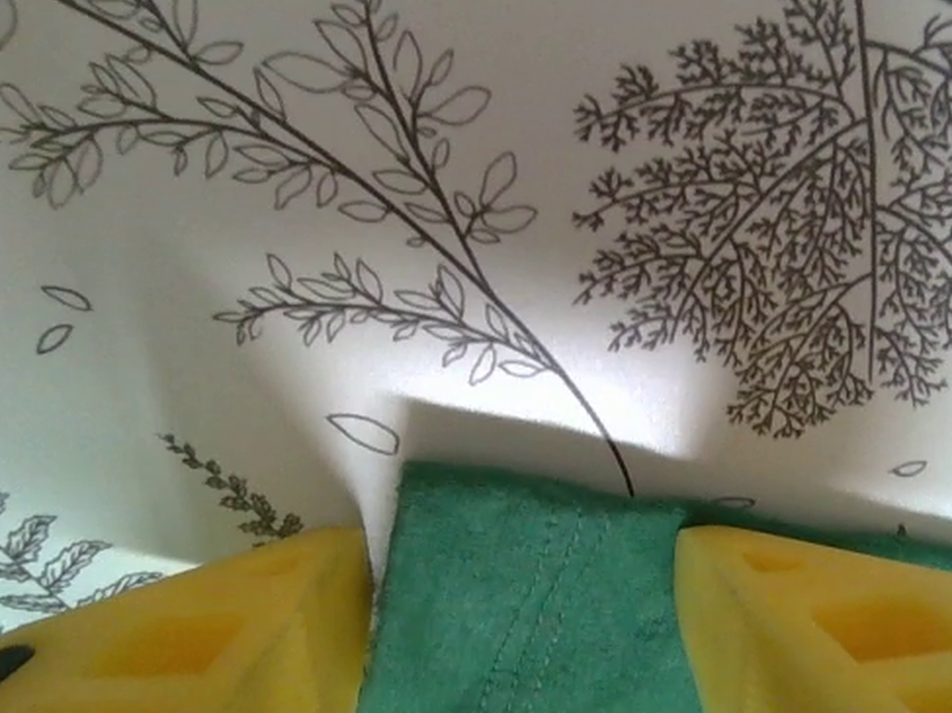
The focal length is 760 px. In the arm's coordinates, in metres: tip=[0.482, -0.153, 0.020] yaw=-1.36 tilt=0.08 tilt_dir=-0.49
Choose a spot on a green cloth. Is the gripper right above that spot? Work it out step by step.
Green cloth: pixel (526, 620)
Going straight down, the gripper lands at: (555, 553)
Gap right in the image ≈ -0.004 m
Gap up in the image ≈ -0.009 m
Image right, in the arm's axes = (cos(yaw), sin(yaw)) = (cos(-1.36), sin(-1.36)) = (0.209, -0.978)
Image up, in the arm's axes = (-sin(yaw), cos(yaw)) = (0.978, 0.209)
Move = gap right × image right + gap up × image up = -0.004 × (0.209, -0.978) + (-0.009) × (0.978, 0.209) = (-0.010, 0.002) m
New position = tip + move = (0.482, -0.153) + (-0.010, 0.002) = (0.472, -0.151) m
Length of the move = √((-0.010)² + 0.002²) = 0.010 m
Lined up (within 0.02 m)? 0.010 < 0.02, so yes
